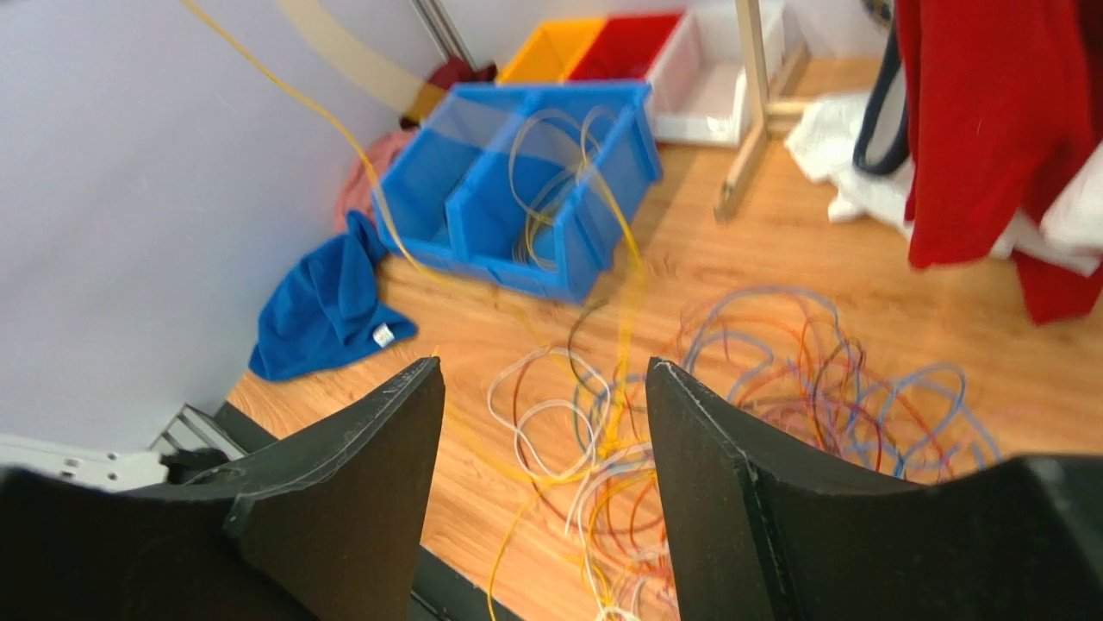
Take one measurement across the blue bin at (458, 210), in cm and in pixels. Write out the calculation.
Physical size ≈ 33.5 cm
Opposite edges: (383, 192), (645, 192)
Size in pixels = 645 - 383 = 262 px
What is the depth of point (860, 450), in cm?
42.0
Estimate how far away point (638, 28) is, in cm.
75.7
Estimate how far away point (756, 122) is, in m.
0.613
